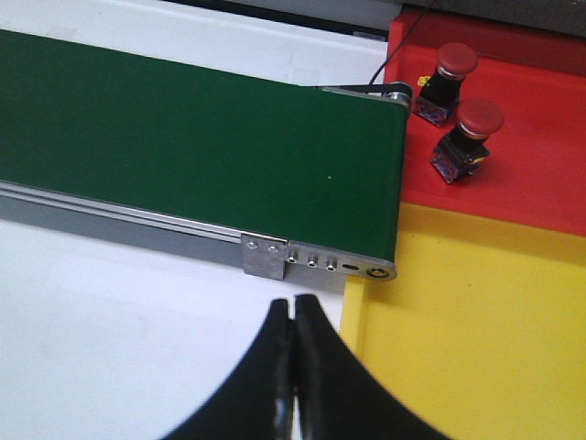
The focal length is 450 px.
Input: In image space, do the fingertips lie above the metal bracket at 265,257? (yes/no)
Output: No
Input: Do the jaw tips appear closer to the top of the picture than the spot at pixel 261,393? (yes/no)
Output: Yes
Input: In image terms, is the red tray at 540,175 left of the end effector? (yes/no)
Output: No
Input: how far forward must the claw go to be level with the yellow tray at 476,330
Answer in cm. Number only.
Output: 21
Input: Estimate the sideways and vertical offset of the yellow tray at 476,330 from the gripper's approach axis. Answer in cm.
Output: 14 right, 15 down
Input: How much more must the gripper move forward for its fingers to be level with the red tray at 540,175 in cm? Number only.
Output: 33
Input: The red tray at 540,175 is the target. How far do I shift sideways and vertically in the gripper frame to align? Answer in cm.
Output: 24 right, 5 down
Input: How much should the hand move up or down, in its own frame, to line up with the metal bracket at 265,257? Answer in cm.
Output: 8 down
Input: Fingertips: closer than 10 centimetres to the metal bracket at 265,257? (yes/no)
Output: No
